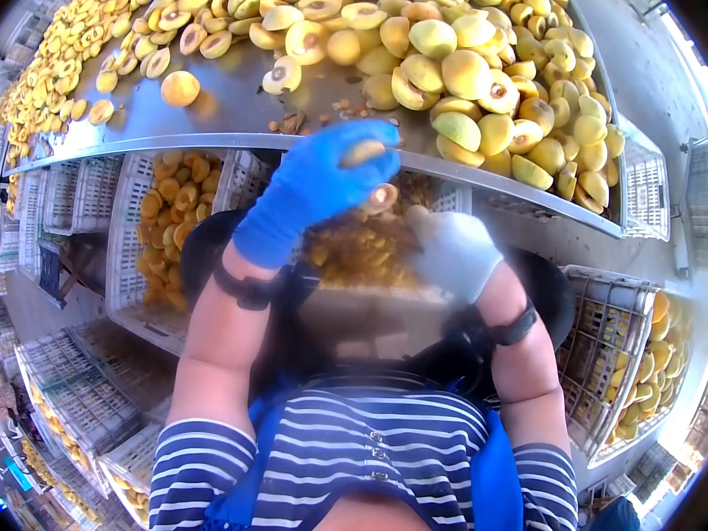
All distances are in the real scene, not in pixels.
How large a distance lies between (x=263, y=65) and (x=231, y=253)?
36.2 cm

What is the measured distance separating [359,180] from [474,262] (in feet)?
0.436

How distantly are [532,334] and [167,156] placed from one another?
2.914 feet

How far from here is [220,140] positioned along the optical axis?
30.9cm

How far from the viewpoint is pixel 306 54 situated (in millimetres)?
319

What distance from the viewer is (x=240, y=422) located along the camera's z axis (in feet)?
0.738

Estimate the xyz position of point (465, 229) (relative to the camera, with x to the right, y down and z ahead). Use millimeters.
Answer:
(115, -37, 263)

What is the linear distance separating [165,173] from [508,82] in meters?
0.806

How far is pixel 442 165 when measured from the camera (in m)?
0.309

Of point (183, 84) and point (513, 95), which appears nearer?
point (513, 95)

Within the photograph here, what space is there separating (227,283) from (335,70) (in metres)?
0.362

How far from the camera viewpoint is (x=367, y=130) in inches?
9.21

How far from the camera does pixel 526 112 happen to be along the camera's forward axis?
0.983 ft

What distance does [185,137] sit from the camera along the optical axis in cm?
31.0

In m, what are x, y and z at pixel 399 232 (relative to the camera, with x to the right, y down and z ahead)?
(0.051, -0.037, 0.300)

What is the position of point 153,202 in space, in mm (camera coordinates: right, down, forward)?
(-560, -177, 596)

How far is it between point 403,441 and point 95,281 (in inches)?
54.16

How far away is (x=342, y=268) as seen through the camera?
0.663m

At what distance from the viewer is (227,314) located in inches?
9.88
